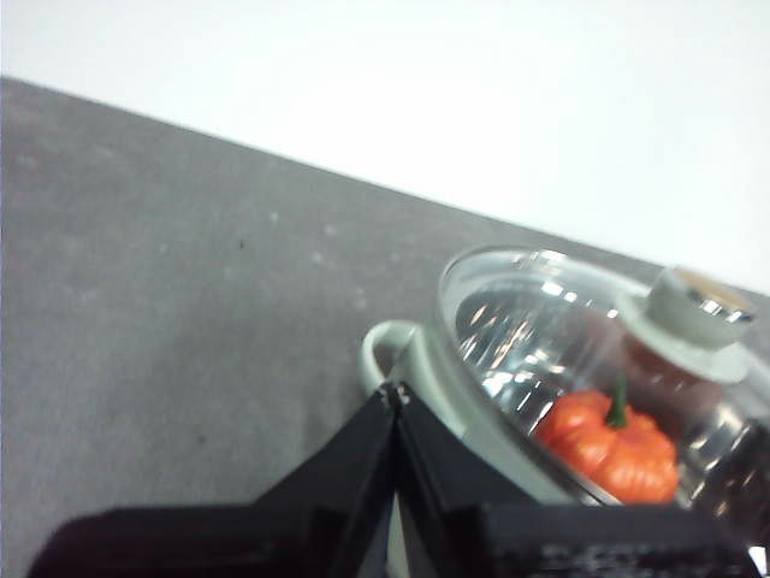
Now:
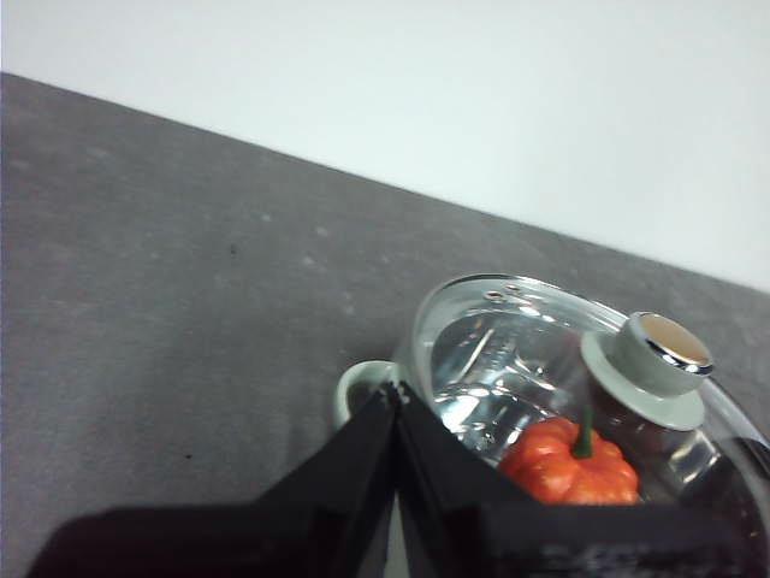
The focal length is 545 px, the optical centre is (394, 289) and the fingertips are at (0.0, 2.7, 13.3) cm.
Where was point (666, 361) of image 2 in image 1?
[706, 311]
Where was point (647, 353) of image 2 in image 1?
[686, 305]
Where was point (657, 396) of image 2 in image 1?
[699, 348]
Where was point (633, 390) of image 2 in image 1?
[675, 342]
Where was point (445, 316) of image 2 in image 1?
[465, 288]
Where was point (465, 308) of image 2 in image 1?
[484, 282]
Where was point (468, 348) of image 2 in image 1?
[489, 331]
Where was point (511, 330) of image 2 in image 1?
[532, 311]
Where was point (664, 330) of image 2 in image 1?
[702, 280]
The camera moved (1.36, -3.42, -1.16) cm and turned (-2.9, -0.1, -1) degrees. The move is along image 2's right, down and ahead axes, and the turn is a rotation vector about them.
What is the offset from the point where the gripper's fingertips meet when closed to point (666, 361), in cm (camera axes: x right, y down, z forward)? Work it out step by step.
Same point in image 1: (706, 311)
Lens distortion: small
Without the rotation = (706, 311) rotated by (2.9, 0.1, 1) degrees = (707, 289)
Shift in y = 289 - 361 = -72 px
Pixels from centre = 289 - 289 = 0 px
Depth = (focal length * move down - pixels from centre * move ahead) / shift = (545 * (-3.42) - 0 * (-1.16)) / (-72) = (-1863.9 - 0) / (-72) = -1863.9 / (-72) = 25.9 cm
Right of the camera = (x - centre x) * depth / focal length = (666 - 394) * 25.9 / 545 = 12.9 cm
Down from the camera = (y - centre y) * depth / focal length = (361 - 289) * 25.9 / 545 = 3.4 cm
Offset = (right, down, depth) - fingertips = (12.9, 3.4, 25.9) - (0.0, 2.7, 13.3) = (12.9, 0.7, 12.6) cm
Would the fingertips close on that exact spot? no
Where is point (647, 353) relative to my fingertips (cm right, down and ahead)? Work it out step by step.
Same point in image 1: (686, 305)
Lens distortion: small
Without the rotation = (686, 305) rotated by (2.9, 0.1, 1) degrees = (687, 283)
Shift in y = 283 - 353 = -70 px
Pixels from centre = 283 - 289 = -6 px
Depth = (focal length * move down - pixels from centre * move ahead) / shift = (545 * (-3.42) - (-6) * (-1.16)) / (-70) = (-1863.9 - 6.96) / (-70) = -1870.86 / (-70) = 26.7 cm
Right of the camera = (x - centre x) * depth / focal length = (647 - 394) * 26.7 / 545 = 12.4 cm
Down from the camera = (y - centre y) * depth / focal length = (353 - 289) * 26.7 / 545 = 3.1 cm
Offset = (right, down, depth) - fingertips = (12.4, 3.1, 26.7) - (0.0, 2.7, 13.3) = (12.4, 0.4, 13.4) cm
Would the fingertips close on that exact spot? no
